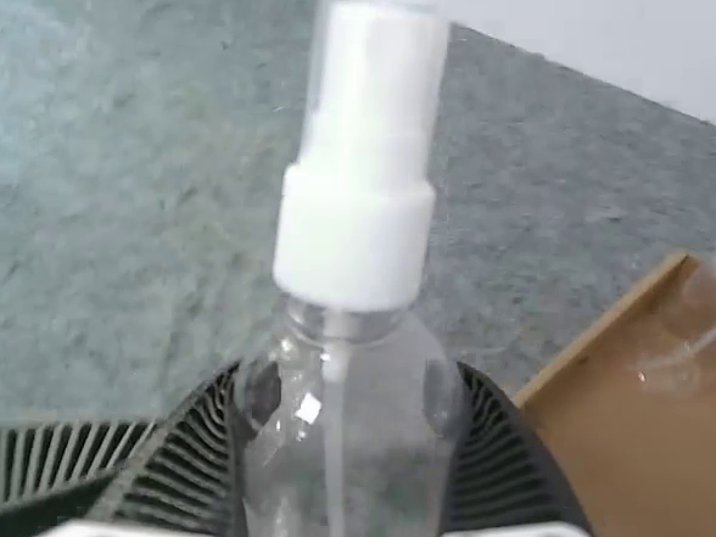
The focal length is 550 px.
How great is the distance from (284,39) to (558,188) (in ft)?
0.797

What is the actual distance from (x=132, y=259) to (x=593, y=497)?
11.49 inches

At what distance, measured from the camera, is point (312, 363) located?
0.317 feet

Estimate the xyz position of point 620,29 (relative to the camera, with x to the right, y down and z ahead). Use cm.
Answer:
(17.9, -16.3, 37.7)

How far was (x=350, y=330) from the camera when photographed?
0.092m

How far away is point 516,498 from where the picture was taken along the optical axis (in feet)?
0.293

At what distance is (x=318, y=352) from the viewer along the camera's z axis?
9.5 cm

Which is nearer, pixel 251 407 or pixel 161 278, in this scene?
pixel 251 407

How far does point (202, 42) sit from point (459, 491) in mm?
440

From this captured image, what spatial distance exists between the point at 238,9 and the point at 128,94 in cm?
12.1

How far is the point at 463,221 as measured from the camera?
33.9 centimetres

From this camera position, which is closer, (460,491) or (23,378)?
(460,491)

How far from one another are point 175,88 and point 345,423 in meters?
0.387

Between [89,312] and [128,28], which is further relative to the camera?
[128,28]

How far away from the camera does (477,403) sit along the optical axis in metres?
0.115

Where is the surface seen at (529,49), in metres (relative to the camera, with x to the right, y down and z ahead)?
(0.133, -0.170, 0.428)

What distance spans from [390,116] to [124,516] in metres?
0.070

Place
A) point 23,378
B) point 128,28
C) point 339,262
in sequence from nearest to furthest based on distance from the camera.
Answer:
1. point 339,262
2. point 23,378
3. point 128,28

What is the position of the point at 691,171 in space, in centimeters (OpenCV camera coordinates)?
(21.9, -6.4, 36.2)

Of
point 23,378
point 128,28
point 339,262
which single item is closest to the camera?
point 339,262

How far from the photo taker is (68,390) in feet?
1.003

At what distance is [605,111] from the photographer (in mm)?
393

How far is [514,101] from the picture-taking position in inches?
15.86
